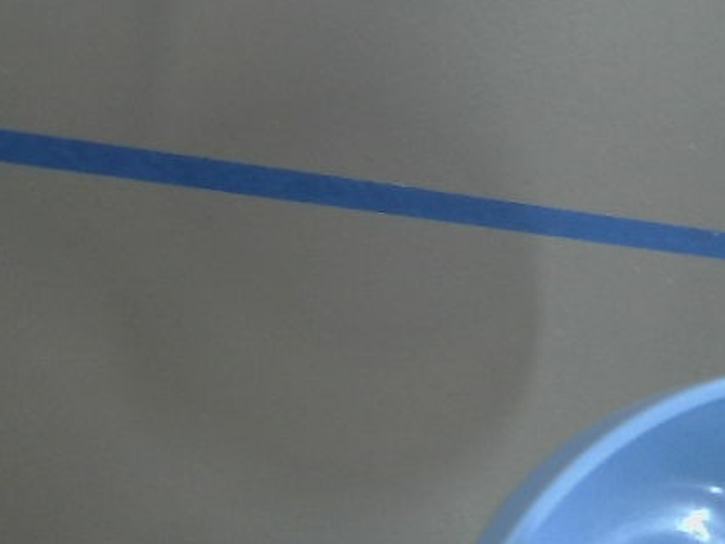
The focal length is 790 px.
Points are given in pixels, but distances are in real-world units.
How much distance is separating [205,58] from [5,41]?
0.194 ft

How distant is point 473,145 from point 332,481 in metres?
0.125

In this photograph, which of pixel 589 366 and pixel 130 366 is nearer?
pixel 130 366

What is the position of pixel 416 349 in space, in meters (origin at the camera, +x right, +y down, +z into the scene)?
(0.018, 0.027, 0.271)

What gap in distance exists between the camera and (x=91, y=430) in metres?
0.252

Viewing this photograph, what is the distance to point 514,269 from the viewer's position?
276 mm

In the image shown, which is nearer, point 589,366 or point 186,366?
point 186,366

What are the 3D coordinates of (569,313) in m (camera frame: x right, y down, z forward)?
(0.074, 0.015, 0.280)

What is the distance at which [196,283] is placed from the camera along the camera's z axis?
0.841ft

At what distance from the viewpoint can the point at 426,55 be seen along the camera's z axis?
0.267m

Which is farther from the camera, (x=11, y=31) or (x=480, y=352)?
(x=480, y=352)

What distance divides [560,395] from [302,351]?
95 mm

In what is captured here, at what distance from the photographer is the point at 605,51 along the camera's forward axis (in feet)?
0.914

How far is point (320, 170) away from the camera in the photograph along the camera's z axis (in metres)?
0.262

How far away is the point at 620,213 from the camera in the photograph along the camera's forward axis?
0.283 metres

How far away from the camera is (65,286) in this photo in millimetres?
249

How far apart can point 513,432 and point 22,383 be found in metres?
0.164

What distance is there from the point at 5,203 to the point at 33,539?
0.106 metres

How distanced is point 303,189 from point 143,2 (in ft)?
0.249

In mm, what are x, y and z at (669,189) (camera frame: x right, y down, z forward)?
(111, -30, 286)

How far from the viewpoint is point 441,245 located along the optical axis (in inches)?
10.65
